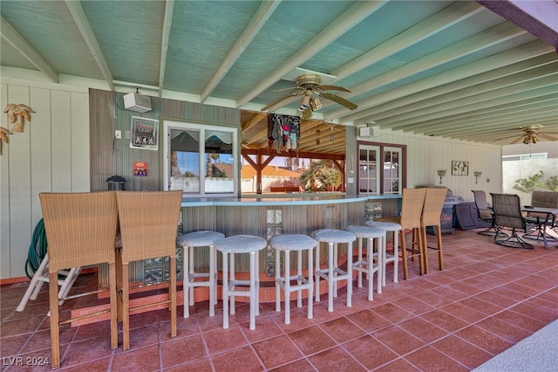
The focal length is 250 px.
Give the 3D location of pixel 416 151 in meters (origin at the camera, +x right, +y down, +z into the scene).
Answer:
(3.75, -0.94, 6.86)

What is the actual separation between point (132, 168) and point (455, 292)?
175 inches

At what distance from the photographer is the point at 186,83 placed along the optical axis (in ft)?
11.7

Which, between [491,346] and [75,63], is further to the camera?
[75,63]

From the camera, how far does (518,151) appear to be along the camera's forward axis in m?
11.0

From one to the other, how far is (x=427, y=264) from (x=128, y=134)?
4694mm

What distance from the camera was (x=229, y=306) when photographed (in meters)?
2.56

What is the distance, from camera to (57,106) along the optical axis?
10.8 feet

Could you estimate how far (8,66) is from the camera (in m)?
3.02

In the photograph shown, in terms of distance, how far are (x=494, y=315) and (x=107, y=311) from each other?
3.36 meters

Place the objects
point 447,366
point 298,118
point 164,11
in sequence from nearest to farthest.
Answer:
point 447,366
point 164,11
point 298,118

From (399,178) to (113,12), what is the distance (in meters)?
6.51

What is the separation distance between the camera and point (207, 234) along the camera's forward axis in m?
2.54

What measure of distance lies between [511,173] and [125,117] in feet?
47.9

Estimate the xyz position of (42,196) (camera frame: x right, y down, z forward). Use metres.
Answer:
(-1.50, 0.07, 1.59)

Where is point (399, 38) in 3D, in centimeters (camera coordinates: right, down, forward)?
(113, -137, 235)

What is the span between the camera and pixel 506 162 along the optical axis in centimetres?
1142

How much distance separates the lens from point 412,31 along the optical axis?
88.3 inches

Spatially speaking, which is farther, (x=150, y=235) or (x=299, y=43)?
(x=299, y=43)

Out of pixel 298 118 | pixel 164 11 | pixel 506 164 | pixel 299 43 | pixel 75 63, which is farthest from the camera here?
pixel 506 164

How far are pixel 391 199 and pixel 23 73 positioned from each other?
5791mm

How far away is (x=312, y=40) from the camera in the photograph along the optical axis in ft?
7.90

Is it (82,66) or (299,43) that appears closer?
(299,43)
